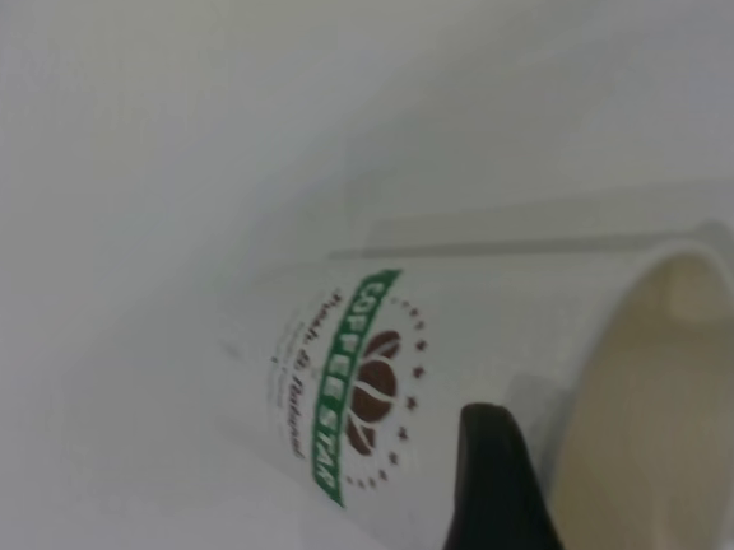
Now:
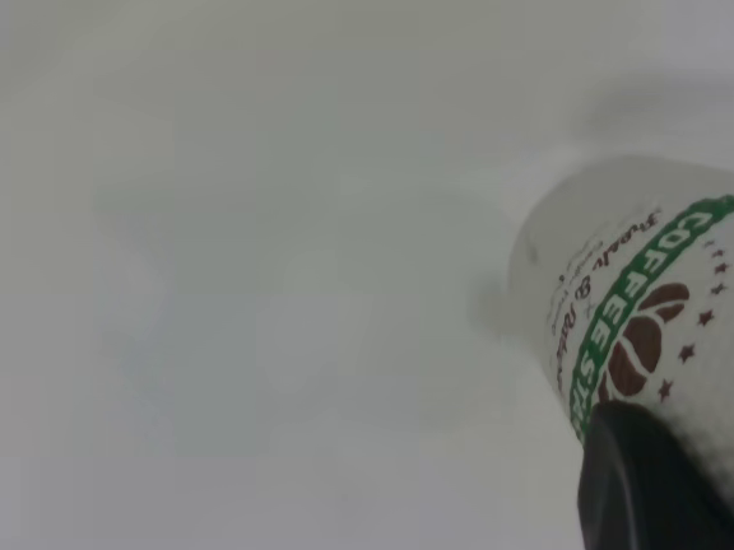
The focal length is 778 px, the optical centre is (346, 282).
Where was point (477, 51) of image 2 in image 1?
[152, 189]
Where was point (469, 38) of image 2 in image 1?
[144, 179]
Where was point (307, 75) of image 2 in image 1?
[49, 251]
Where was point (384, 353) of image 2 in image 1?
[157, 515]
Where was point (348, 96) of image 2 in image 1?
[79, 261]
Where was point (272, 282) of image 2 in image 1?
[66, 458]
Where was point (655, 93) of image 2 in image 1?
[285, 185]
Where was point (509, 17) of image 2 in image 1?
[165, 148]
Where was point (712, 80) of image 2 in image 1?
[325, 156]
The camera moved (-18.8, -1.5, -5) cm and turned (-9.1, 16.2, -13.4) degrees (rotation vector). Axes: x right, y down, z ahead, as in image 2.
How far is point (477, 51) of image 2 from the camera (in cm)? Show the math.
Match in image 1: (152, 189)
Lens distortion: small
With the camera's turn undone = (152, 189) rotated by (9.1, -16.2, 13.4) degrees = (-70, -38)
Shift in x = -70 - 477 = -547 px
Pixels from centre = -70 - 346 = -416 px
Depth = (focal length * move right - pixels from centre * move ahead) / shift = (778 * (-18.8) - (-416) * (-5)) / (-547) = (-14626.4 - 2080) / (-547) = -16706.4 / (-547) = 30.5 cm
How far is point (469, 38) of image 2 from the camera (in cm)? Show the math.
Match in image 1: (144, 179)
Lens distortion: small
With the camera's turn undone = (144, 179) rotated by (9.1, -16.2, 13.4) degrees = (-78, -52)
Shift in x = -78 - 469 = -547 px
Pixels from centre = -78 - 346 = -424 px
Depth = (focal length * move right - pixels from centre * move ahead) / shift = (778 * (-18.8) - (-424) * (-5)) / (-547) = (-14626.4 - 2120) / (-547) = -16746.4 / (-547) = 30.6 cm
